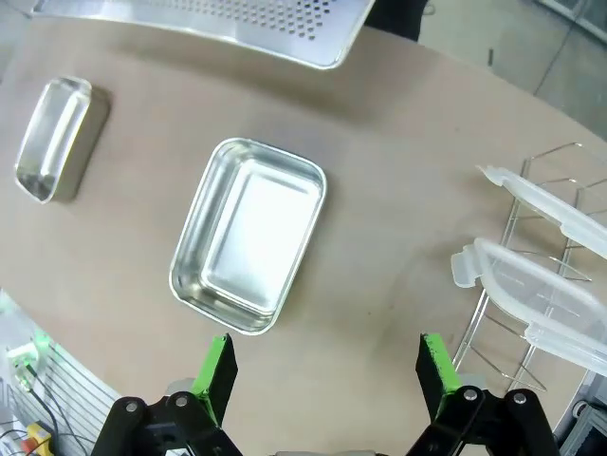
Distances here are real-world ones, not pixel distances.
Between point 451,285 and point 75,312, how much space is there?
1.719ft

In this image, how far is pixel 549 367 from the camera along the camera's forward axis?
12.78 inches

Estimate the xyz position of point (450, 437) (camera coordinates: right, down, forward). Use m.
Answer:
(0.040, 0.055, 0.077)

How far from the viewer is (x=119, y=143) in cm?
42.5

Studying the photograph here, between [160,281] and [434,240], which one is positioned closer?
[434,240]

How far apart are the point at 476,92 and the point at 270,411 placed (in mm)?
458

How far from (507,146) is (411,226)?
0.501 feet

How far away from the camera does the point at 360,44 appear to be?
1.216 feet

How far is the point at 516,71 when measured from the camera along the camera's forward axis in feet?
3.663

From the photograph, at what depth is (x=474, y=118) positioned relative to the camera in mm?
347

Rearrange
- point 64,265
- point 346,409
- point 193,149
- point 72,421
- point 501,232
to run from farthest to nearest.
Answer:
point 72,421
point 64,265
point 193,149
point 346,409
point 501,232

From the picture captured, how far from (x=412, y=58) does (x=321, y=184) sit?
19.7 centimetres

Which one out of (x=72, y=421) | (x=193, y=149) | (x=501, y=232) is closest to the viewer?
(x=501, y=232)

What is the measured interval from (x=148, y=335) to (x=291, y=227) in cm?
24.2

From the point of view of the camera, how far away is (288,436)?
38.2 centimetres

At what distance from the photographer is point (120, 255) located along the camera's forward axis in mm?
422

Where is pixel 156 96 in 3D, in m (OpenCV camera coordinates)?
(-0.200, -0.192, 0.415)

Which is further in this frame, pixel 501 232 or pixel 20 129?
pixel 20 129

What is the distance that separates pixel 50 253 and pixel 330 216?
0.445 meters

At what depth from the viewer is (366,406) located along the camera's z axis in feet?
1.199

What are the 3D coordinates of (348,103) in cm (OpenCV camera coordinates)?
(5.2, -15.3, 37.2)

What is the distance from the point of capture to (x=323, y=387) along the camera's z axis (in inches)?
14.74

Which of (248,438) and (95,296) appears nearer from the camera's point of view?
(248,438)
